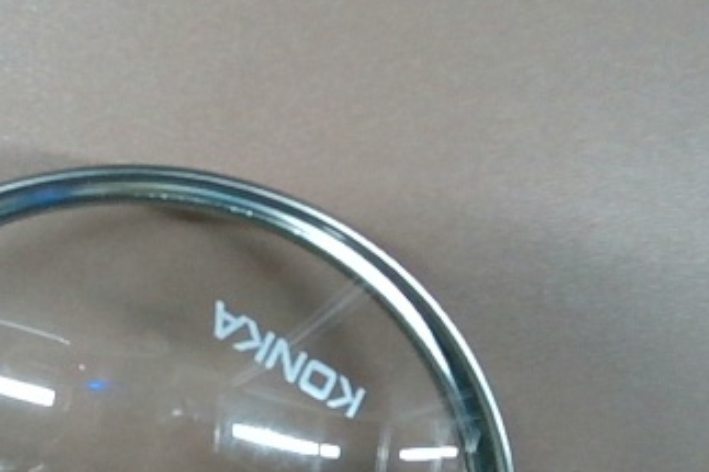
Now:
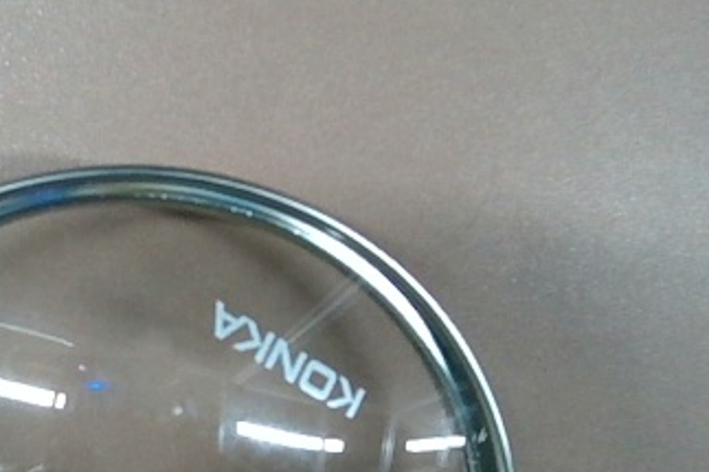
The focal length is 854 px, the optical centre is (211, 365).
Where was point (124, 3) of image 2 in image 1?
[115, 1]
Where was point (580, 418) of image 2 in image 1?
[555, 419]
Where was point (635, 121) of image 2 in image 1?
[615, 129]
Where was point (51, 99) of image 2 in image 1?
[43, 93]
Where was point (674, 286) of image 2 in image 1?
[651, 292]
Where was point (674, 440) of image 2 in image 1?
[648, 443]
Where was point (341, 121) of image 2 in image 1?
[325, 122]
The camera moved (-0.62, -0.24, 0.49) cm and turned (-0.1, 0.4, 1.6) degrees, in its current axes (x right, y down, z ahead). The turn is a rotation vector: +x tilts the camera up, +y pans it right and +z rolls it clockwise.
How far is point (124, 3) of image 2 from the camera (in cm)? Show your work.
In image 1: (115, 1)
Lens distortion: small
With the camera's turn undone = (115, 1) rotated by (0.1, -0.4, -1.6) degrees = (99, 2)
Parallax in x = 99 - 124 = -25 px
Pixels from centre = 99 - 211 = -112 px
Depth = (focal length * move right - pixels from centre * move ahead) / parallax = (854 * (-0.62) - (-112) * 0.49) / (-25) = (-529.48 - (-54.88)) / (-25) = -474.6 / (-25) = 19.0 cm
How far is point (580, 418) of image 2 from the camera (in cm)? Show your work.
In image 1: (555, 419)
Lens distortion: small
With the camera's turn undone = (555, 419) rotated by (0.1, -0.4, -1.6) degrees = (549, 408)
Parallax in x = 549 - 580 = -31 px
Pixels from centre = 549 - 211 = 338 px
Depth = (focal length * move right - pixels from centre * move ahead) / parallax = (854 * (-0.62) - 338 * 0.49) / (-31) = (-529.48 - 165.62) / (-31) = -695.1 / (-31) = 22.4 cm
